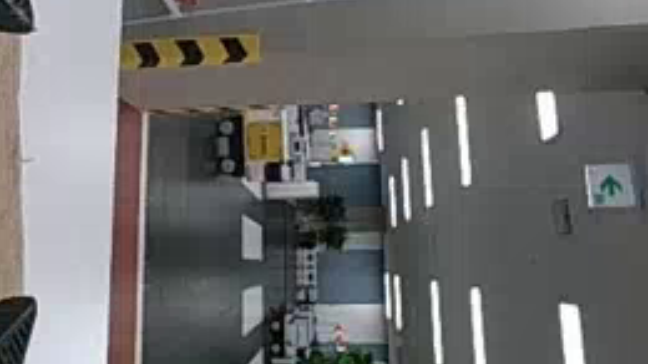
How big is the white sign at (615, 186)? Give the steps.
Physical span ≈ 23.3 cm
Endpoints: (586, 186), (634, 186)
Apparent span = 634 − 586 = 48 px
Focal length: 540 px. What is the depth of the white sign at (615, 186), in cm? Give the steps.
Distance from the camera = focal length × physical span ÷ apparent span = 540 × 23.3 ÷ 48 = 262.1 cm
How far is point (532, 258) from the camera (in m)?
4.41
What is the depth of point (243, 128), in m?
5.41
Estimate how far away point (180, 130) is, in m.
4.33
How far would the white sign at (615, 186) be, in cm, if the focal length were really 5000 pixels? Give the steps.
Distance from the camera = focal length × physical span ÷ apparent span = 5000 × 23.3 ÷ 48 = 2427.1 cm
